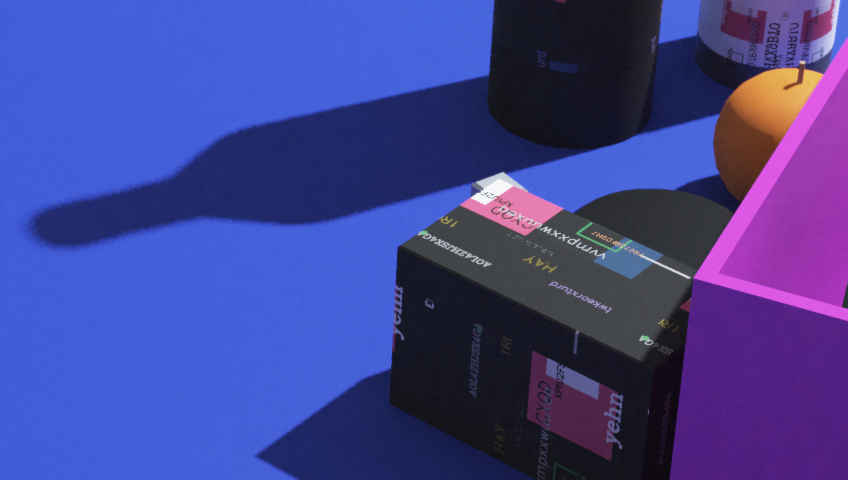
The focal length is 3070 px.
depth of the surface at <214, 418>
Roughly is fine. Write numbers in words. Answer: Four feet.
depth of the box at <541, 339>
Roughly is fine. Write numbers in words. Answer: Four feet.
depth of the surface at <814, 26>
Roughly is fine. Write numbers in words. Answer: Five feet.
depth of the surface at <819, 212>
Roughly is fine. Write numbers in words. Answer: Four feet.
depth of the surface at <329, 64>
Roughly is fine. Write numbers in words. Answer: Five feet.
